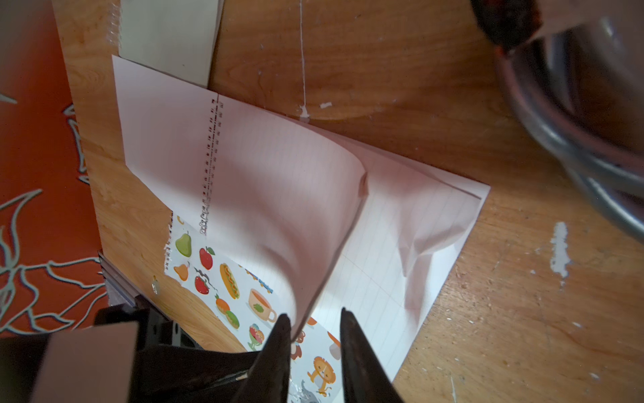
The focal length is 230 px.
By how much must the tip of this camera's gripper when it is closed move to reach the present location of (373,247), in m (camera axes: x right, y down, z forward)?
(0.043, -0.016, 0.075)

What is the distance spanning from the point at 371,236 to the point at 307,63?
0.132 metres

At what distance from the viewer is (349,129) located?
6.52 inches

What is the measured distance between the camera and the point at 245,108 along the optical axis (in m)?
0.211

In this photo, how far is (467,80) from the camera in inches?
4.93

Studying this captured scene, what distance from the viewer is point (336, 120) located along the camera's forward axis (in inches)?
6.67

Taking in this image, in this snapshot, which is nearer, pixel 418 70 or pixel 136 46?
pixel 418 70

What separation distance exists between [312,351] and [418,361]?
10.4 cm

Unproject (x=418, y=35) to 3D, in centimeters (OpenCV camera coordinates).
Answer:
(6.1, -8.9, 13.3)

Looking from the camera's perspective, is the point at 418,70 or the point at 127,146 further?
the point at 127,146

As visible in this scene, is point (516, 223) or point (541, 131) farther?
point (516, 223)

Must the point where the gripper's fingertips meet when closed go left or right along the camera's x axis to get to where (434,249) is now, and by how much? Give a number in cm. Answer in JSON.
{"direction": "right", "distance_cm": 7.8}

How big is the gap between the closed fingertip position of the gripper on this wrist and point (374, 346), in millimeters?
123

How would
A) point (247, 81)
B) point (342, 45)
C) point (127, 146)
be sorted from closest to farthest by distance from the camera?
point (342, 45), point (247, 81), point (127, 146)

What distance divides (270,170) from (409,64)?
0.431 ft

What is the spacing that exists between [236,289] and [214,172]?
0.436 feet

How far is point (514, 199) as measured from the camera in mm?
124

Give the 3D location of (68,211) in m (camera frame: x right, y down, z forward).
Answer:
(-0.562, 0.029, 0.510)

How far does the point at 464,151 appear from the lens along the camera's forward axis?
0.433ft

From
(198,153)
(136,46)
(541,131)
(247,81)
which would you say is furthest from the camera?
(136,46)

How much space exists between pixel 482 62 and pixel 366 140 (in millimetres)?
73

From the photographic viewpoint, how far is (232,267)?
27.0cm

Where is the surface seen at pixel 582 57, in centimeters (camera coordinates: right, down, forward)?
(11.0, -5.4, 9.3)

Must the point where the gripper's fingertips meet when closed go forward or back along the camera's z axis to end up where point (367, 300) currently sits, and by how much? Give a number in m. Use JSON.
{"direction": "forward", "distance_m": 0.086}

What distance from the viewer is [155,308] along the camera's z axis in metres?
0.435

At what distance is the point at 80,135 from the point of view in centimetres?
47.2

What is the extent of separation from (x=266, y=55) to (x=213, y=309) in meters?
0.300
